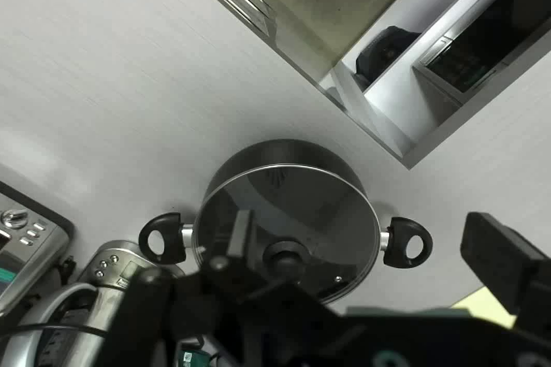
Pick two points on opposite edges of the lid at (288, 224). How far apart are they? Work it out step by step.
Real size ≈ 23.4 cm
Endpoints: (207, 199), (377, 252)
Apparent size = √((377 - 207)² + (252 - 199)²) = 178 px
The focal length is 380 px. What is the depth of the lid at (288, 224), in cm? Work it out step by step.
Distance from the camera = focal length × real size / apparent size = 380 × 23.4 / 178 = 50.0 cm
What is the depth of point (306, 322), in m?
0.085
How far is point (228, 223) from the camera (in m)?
0.505
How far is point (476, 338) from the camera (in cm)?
8.9
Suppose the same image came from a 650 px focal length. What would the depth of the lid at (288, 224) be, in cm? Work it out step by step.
Distance from the camera = focal length × real size / apparent size = 650 × 23.4 / 178 = 85.4 cm
